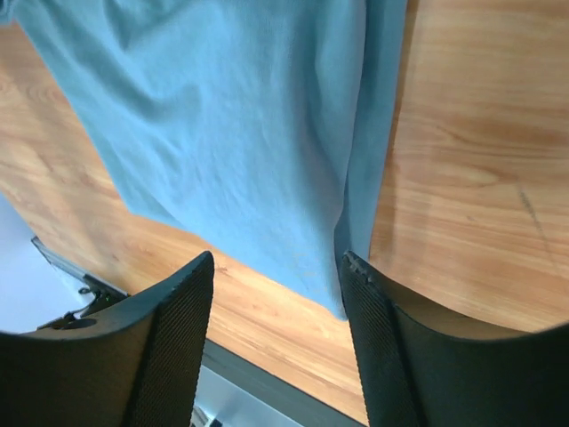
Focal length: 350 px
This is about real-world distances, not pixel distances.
Straight-line distance, the spot at 323,101 to the spot at 53,66: 21.4 cm.
Going straight from the spot at 217,344 to the spot at 154,122 covers 40.2 cm.
Depth comparison of the spot at 550,400 and the spot at 53,66: the farther is the spot at 53,66.
The distance from the camera to the spot at 484,134 exceeds that to the spot at 425,395 by 7.3 cm.
The real-world distance between the spot at 484,134 and the spot at 550,400 is approximately 12.4 cm.
The picture puts the spot at 154,122 at a depth of 20.6 cm.
